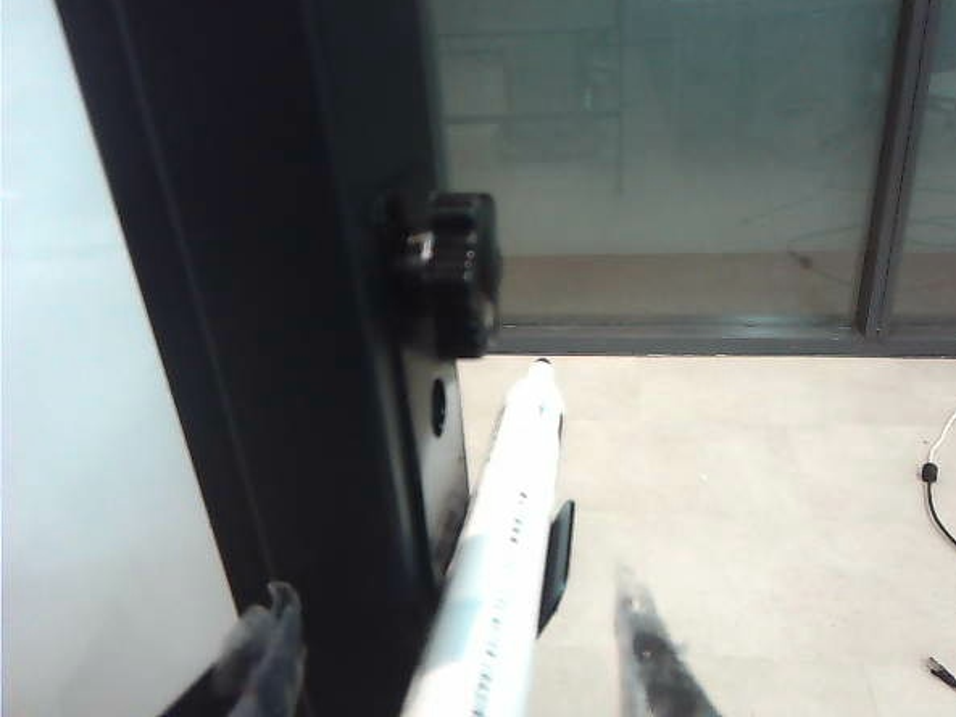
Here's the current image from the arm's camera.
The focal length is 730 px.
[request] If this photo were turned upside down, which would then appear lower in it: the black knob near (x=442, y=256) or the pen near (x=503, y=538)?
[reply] The black knob.
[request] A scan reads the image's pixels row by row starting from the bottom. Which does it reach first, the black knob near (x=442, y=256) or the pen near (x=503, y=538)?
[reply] The pen.
